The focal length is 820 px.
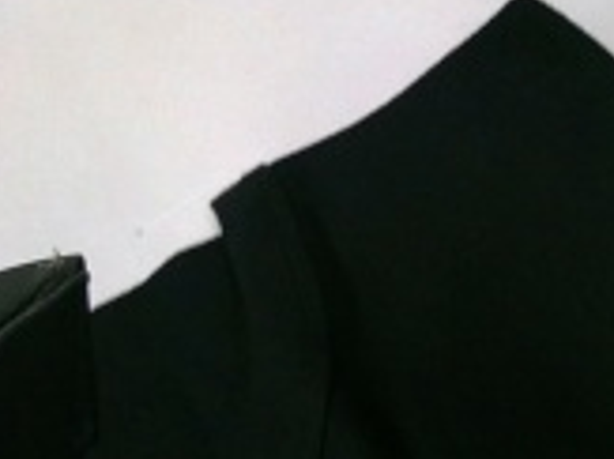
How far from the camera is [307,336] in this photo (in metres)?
0.189

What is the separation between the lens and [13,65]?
0.260 metres

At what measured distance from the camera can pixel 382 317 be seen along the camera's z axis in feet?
0.609

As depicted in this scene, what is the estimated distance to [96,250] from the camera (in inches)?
8.71

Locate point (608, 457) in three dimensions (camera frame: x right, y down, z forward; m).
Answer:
(0.060, 0.046, 0.158)

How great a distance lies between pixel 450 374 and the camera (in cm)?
17.5

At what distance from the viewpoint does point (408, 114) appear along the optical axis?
208 mm

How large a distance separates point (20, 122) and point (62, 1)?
0.045 meters

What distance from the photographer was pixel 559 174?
186 millimetres

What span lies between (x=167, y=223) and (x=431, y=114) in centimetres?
7.4

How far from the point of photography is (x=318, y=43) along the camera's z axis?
23.0 centimetres

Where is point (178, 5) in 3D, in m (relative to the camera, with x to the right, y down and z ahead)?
(-0.037, -0.067, 0.252)

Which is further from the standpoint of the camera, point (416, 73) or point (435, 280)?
point (416, 73)

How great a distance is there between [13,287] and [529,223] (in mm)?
126

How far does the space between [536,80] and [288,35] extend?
2.94 inches

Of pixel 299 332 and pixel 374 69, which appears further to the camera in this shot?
pixel 374 69

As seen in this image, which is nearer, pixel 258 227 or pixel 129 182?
pixel 258 227

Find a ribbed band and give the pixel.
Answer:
(295,393)
